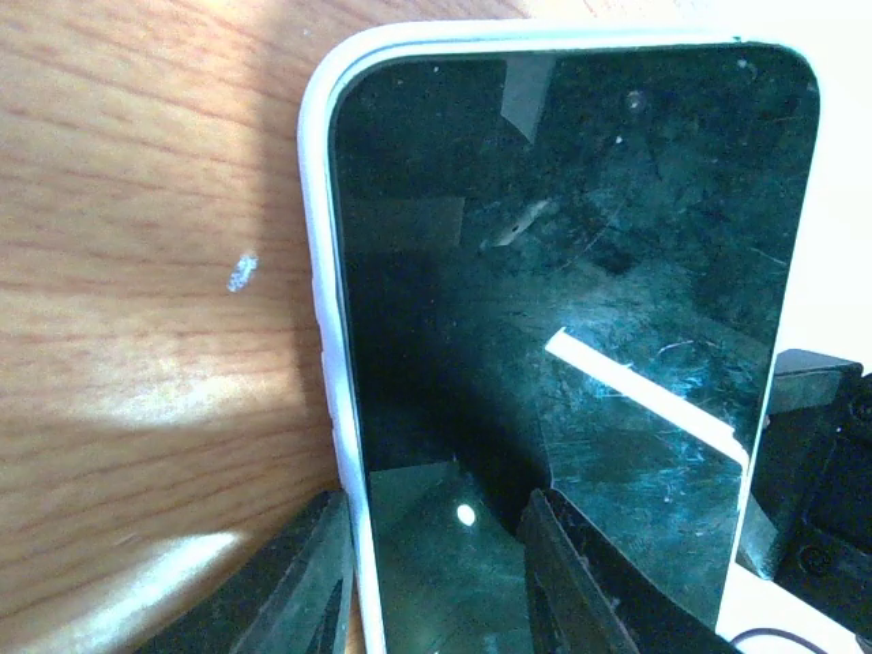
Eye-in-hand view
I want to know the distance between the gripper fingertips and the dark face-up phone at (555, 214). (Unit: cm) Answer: 5.8
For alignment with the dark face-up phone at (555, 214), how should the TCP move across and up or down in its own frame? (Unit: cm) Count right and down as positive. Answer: 1.9, -5.1
